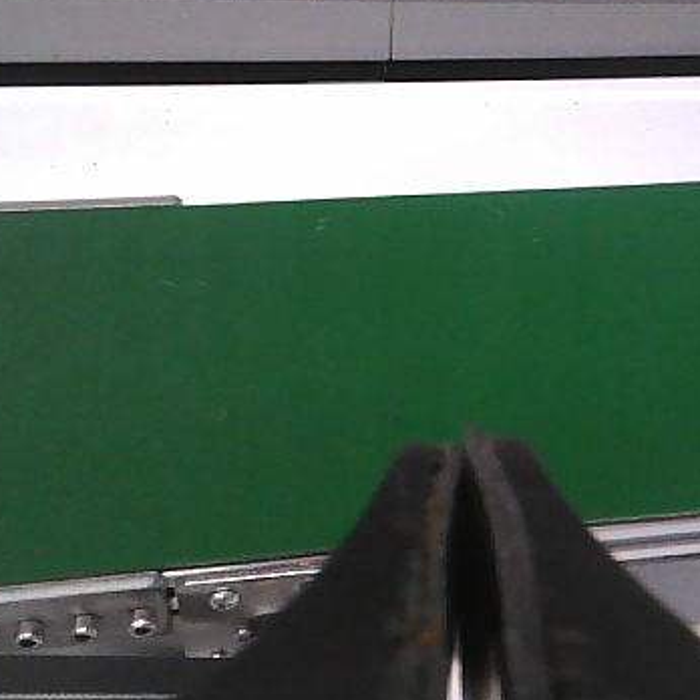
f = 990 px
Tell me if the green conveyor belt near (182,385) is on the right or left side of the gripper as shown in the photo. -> left
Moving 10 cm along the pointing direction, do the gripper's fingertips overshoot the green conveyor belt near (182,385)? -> Nope
